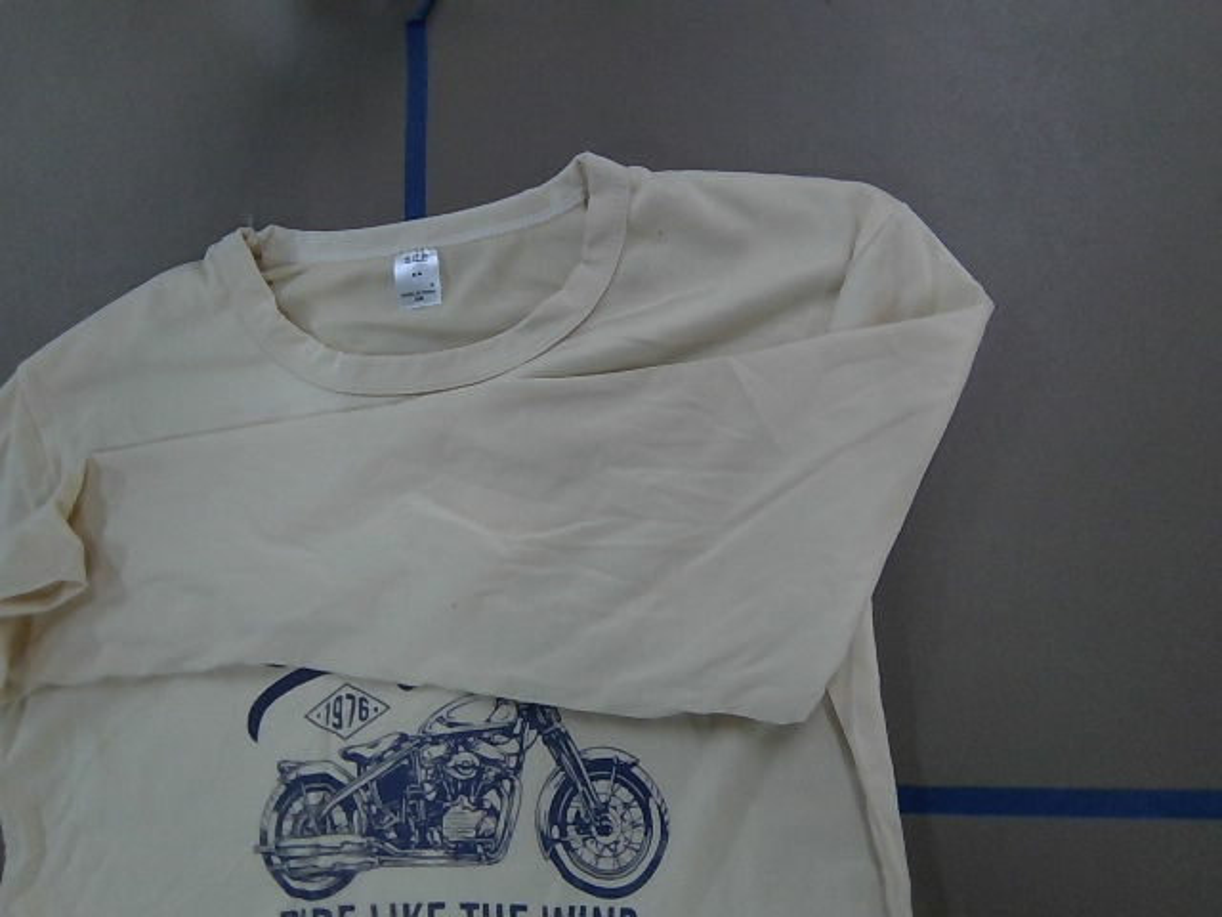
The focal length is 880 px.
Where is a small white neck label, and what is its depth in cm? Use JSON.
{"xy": [417, 268], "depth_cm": 39.5}
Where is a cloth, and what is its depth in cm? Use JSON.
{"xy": [596, 491], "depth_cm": 36.1}
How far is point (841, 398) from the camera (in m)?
0.336
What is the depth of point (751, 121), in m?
0.374
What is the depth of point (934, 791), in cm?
32.0
